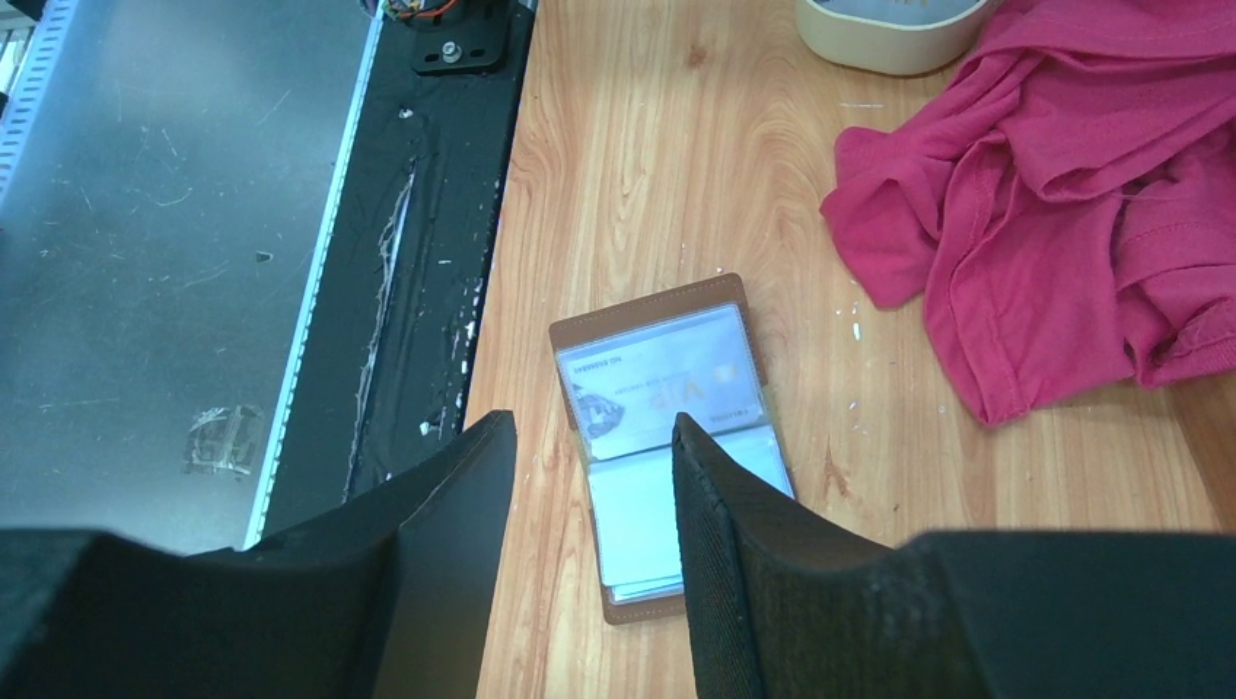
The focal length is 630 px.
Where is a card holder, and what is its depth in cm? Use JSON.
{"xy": [598, 338], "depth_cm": 31.4}
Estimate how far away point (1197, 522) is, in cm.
26.1
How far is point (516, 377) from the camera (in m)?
0.360
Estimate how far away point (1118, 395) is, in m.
0.280
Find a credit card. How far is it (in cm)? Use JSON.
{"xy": [666, 370], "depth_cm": 31.1}
